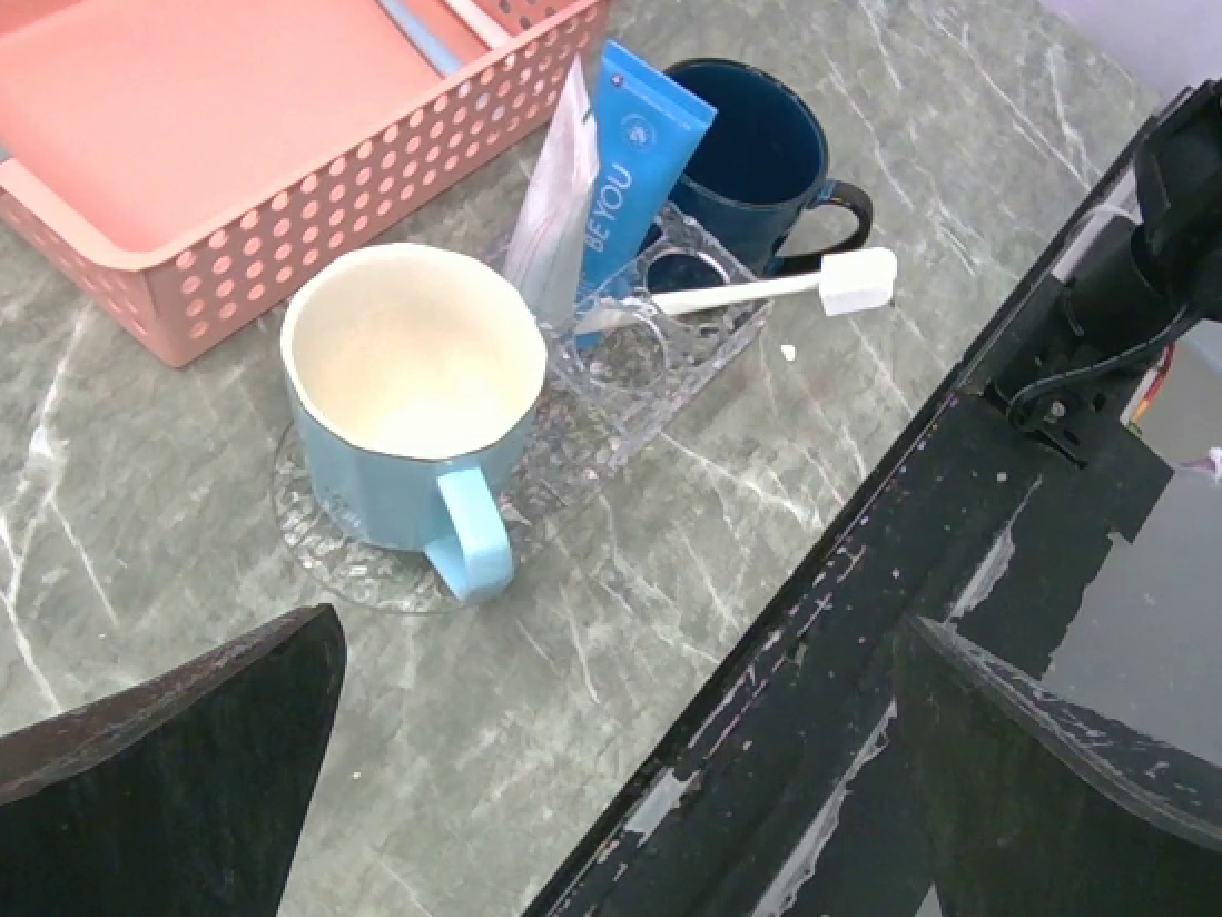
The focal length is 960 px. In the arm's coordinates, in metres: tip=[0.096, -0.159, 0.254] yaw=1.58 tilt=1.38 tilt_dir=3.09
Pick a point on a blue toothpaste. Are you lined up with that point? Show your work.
Blue toothpaste: pixel (653, 119)
Going straight down, the gripper lands at: (449, 856)
Gap right in the image ≈ 0.031 m
Gap up in the image ≈ 0.234 m
Image right, in the arm's axes = (cos(yaw), sin(yaw)) = (cos(1.58), sin(1.58)) = (-0.009, 1.000)
Image up, in the arm's axes = (-sin(yaw), cos(yaw)) = (-1.000, -0.009)
Move = gap right × image right + gap up × image up = 0.031 × (-0.009, 1.000) + 0.234 × (-1.000, -0.009) = (-0.234, 0.029) m
New position = tip + move = (0.096, -0.159) + (-0.234, 0.029) = (-0.138, -0.130) m
Distance to move = √((-0.234)² + 0.029²) = 0.236 m
Lined up (within 0.02 m)? 0.236 ≥ 0.02, so no
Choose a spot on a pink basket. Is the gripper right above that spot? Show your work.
Pink basket: pixel (201, 130)
Going straight down, the gripper lands at: (449, 856)
Gap right in the image ≈ -0.155 m
Gap up in the image ≈ 0.322 m
Image right, in the arm's axes = (cos(yaw), sin(yaw)) = (cos(1.58), sin(1.58)) = (-0.009, 1.000)
Image up, in the arm's axes = (-sin(yaw), cos(yaw)) = (-1.000, -0.009)
Move = gap right × image right + gap up × image up = -0.155 × (-0.009, 1.000) + 0.322 × (-1.000, -0.009) = (-0.321, -0.158) m
New position = tip + move = (0.096, -0.159) + (-0.321, -0.158) = (-0.225, -0.317) m
Distance to move = √((-0.321)² + (-0.158)²) = 0.358 m
Lined up (within 0.02 m)? 0.358 ≥ 0.02, so no
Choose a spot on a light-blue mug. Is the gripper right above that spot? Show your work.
Light-blue mug: pixel (410, 330)
Going straight down, the gripper lands at: (449, 856)
Gap right in the image ≈ -0.041 m
Gap up in the image ≈ 0.166 m
Image right, in the arm's axes = (cos(yaw), sin(yaw)) = (cos(1.58), sin(1.58)) = (-0.009, 1.000)
Image up, in the arm's axes = (-sin(yaw), cos(yaw)) = (-1.000, -0.009)
Move = gap right × image right + gap up × image up = -0.041 × (-0.009, 1.000) + 0.166 × (-1.000, -0.009) = (-0.166, -0.042) m
New position = tip + move = (0.096, -0.159) + (-0.166, -0.042) = (-0.070, -0.201) m
Distance to move = √((-0.166)² + (-0.042)²) = 0.171 m
Lined up (within 0.02 m)? 0.171 ≥ 0.02, so no
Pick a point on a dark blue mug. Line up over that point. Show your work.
Dark blue mug: pixel (777, 134)
Going straight down, the gripper lands at: (449, 856)
Gap right in the image ≈ 0.113 m
Gap up in the image ≈ 0.330 m
Image right, in the arm's axes = (cos(yaw), sin(yaw)) = (cos(1.58), sin(1.58)) = (-0.009, 1.000)
Image up, in the arm's axes = (-sin(yaw), cos(yaw)) = (-1.000, -0.009)
Move = gap right × image right + gap up × image up = 0.113 × (-0.009, 1.000) + 0.330 × (-1.000, -0.009) = (-0.331, 0.110) m
New position = tip + move = (0.096, -0.159) + (-0.331, 0.110) = (-0.235, -0.049) m
Distance to move = √((-0.331)² + 0.110²) = 0.349 m
Lined up before moving (within 0.02 m)? 0.349 ≥ 0.02, so no
